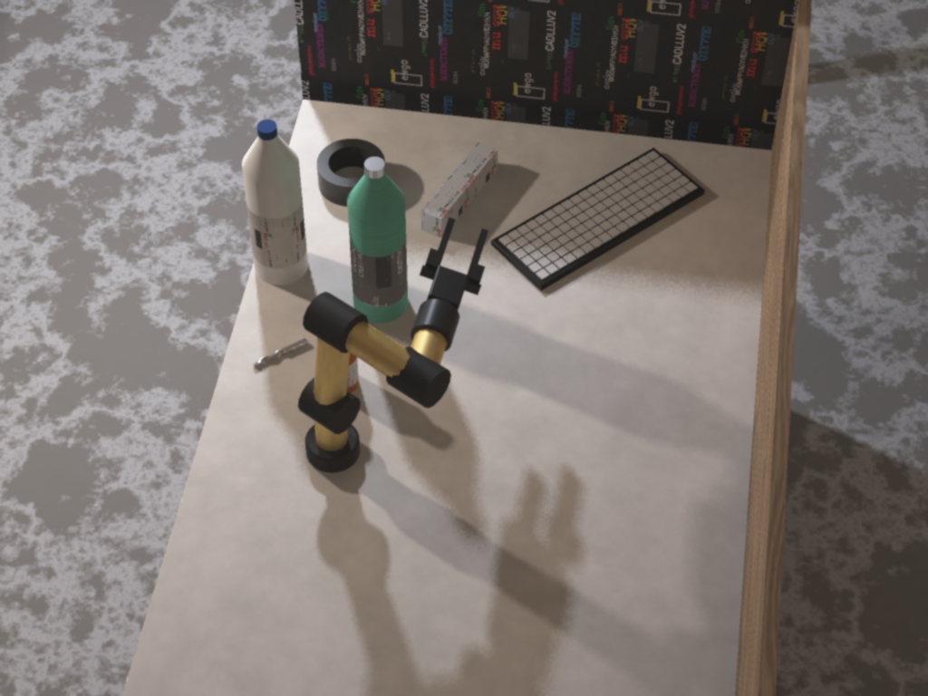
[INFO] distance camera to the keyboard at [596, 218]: 3.11 meters
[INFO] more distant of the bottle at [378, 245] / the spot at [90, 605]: the spot at [90, 605]
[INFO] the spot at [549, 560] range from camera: 2.70 meters
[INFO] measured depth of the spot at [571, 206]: 3.13 meters
